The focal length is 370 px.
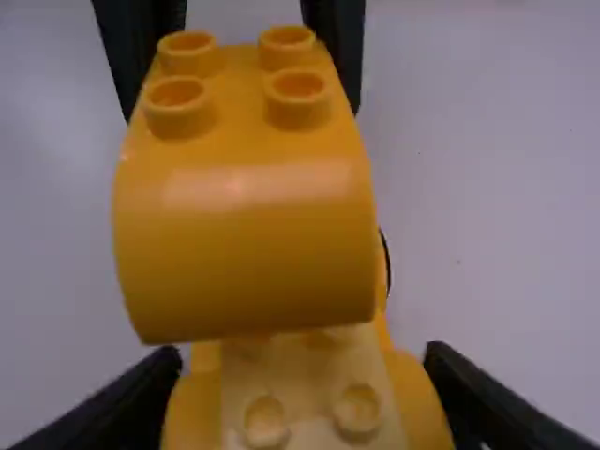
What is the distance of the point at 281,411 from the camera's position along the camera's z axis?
0.187 ft

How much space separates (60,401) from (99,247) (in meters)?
0.055

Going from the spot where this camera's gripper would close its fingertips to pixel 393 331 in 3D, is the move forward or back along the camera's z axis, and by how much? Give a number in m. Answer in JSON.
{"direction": "forward", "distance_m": 0.024}

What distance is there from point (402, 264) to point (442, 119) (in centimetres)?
10.6

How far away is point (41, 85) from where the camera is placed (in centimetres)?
21.5

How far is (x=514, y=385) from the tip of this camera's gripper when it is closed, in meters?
0.065

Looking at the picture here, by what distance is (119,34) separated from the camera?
0.203 feet

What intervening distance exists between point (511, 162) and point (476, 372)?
0.139 metres

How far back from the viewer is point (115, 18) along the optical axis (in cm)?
6.1

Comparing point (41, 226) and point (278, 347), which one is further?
point (41, 226)

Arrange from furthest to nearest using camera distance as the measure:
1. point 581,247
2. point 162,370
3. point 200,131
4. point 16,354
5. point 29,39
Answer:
point 29,39 → point 581,247 → point 16,354 → point 162,370 → point 200,131

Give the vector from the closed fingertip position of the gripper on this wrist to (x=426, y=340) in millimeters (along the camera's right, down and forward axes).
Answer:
(39, 1, 23)

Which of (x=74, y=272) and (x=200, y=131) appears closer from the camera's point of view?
(x=200, y=131)

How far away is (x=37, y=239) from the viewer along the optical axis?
0.140 metres

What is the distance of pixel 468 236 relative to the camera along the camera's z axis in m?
0.147

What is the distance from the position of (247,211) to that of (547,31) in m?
0.356

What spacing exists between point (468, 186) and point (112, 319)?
153mm

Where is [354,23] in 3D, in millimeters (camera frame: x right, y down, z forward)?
(10, -37, 66)

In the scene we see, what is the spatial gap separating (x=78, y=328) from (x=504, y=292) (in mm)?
145

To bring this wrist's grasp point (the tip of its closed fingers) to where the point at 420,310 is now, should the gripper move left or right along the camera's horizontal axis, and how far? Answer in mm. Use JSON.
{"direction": "right", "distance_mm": 40}

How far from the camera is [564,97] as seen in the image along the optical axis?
0.222m

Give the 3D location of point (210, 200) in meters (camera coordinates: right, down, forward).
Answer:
(-0.011, -0.003, 0.043)

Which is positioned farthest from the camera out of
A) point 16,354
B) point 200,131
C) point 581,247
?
point 581,247

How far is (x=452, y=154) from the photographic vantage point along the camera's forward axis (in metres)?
0.181

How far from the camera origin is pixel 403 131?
0.193 m

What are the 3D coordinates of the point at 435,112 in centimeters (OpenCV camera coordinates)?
(7.5, -6.5, 20.6)

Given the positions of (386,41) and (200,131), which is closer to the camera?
(200,131)
